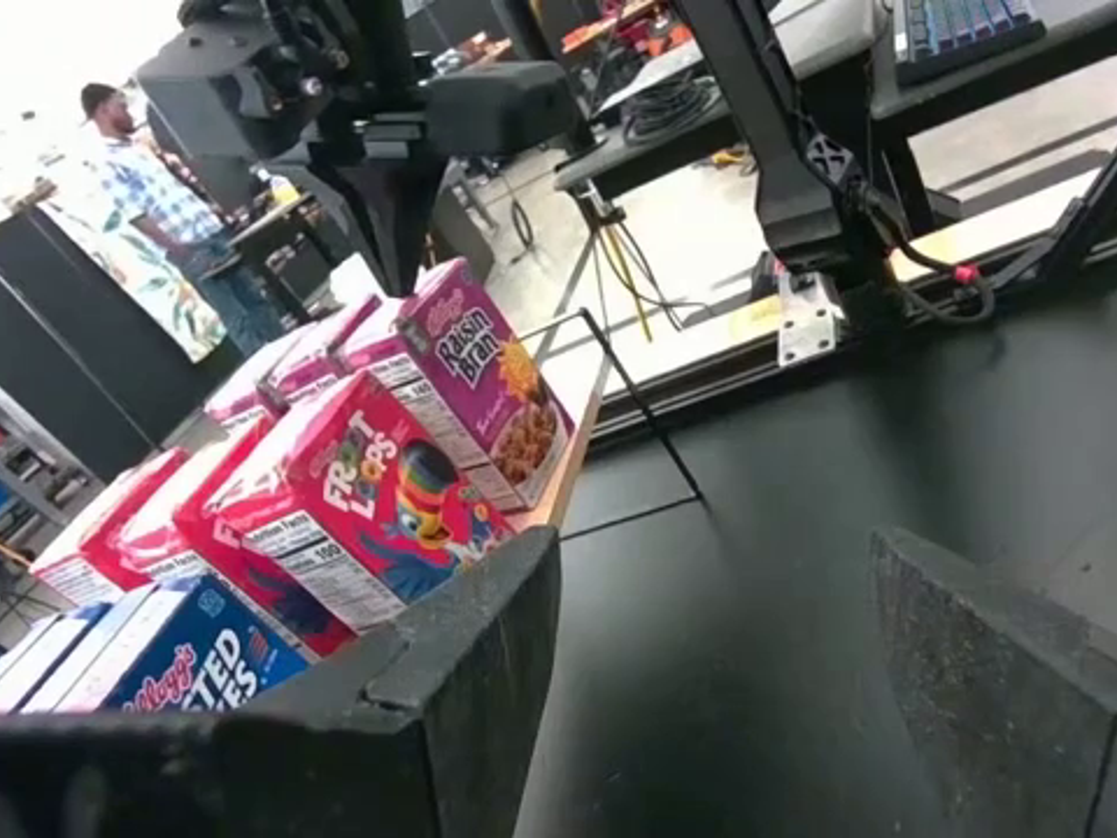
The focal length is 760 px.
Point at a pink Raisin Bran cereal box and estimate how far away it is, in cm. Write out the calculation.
Location: (457, 368)
Edges: (401, 306), (541, 489)
Apparent size = √((541 − 401)² + (489 − 306)²) = 230 px
Actual size ≈ 12.1 cm
Distance = focal length × actual size / apparent size = 760 × 12.1 / 230 = 40.0 cm
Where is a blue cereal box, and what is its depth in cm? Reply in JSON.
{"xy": [191, 659], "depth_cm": 21.8}
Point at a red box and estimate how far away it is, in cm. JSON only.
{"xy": [77, 566], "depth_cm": 32.6}
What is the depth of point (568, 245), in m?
4.107
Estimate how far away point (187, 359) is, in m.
4.828
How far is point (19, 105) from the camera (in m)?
3.996
